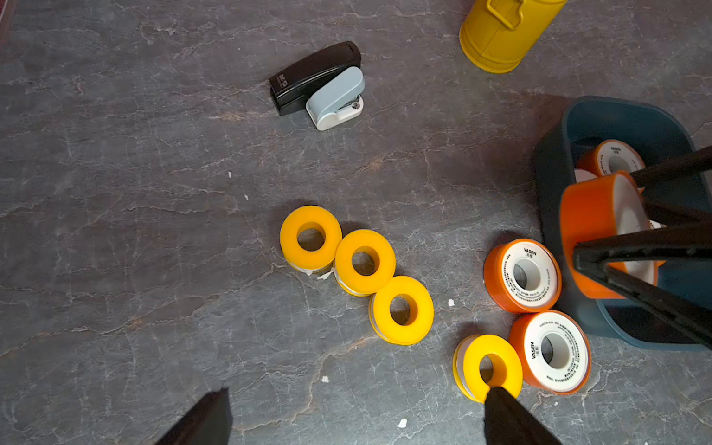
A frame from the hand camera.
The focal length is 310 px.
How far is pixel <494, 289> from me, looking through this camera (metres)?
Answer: Approx. 0.316 metres.
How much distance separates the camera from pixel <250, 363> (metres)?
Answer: Approx. 0.277 metres.
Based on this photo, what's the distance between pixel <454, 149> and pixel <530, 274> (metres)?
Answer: Approx. 0.155 metres.
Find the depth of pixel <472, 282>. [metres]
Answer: Approx. 0.332 metres.
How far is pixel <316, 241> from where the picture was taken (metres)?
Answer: Approx. 0.315 metres.
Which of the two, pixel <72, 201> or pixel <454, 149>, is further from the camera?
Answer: Pixel <454, 149>.
